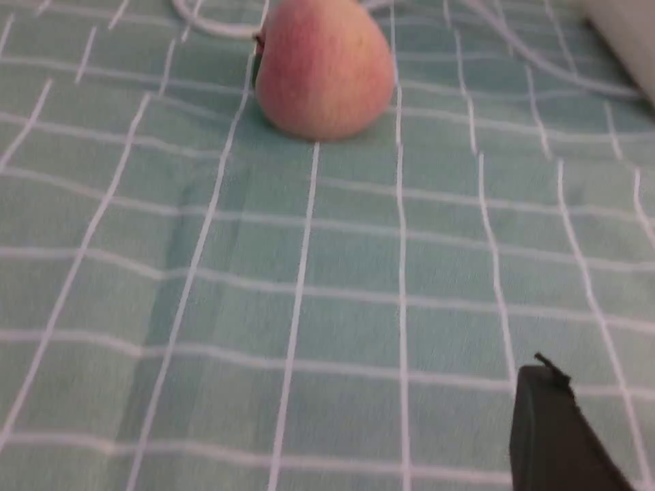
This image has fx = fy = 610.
Q: Relative to the camera, is the point at 175,210 nearer than the point at 578,435?
A. Yes B. No
A: B
Q: checking depth order, the point at 443,397 or the point at 201,50 nearer the camera?
A. the point at 201,50 B. the point at 443,397
A: B
Q: Work out how far the point at 201,50 is from the point at 578,435.
A. 424mm B. 904mm
A: A
Q: Nearer to camera: the point at 107,149, or the point at 576,54?
A. the point at 576,54 B. the point at 107,149
A: B
Q: Distance from the point at 175,210 to the point at 443,397?
A. 301mm B. 165mm
A: B
Q: How far away from the viewer does the point at 245,312 sit?
A. 282mm B. 610mm
A: A
